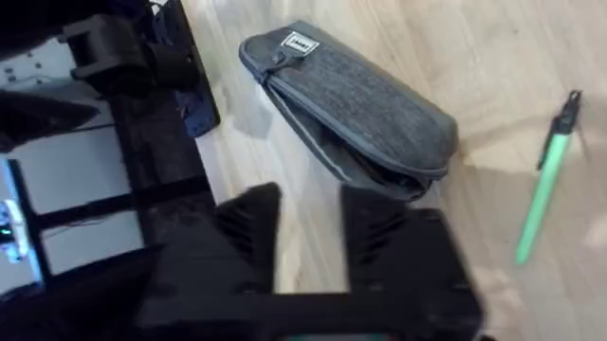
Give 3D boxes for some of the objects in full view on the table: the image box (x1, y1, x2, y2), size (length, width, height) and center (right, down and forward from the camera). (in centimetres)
gray pencil case: [239, 22, 457, 201]; [21.5, 7.4, 9.9]; [3.8, -6.7, 31.6] cm

